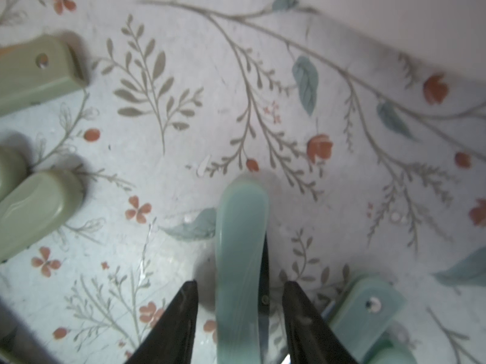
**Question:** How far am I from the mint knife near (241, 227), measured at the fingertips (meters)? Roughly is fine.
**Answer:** 0.03

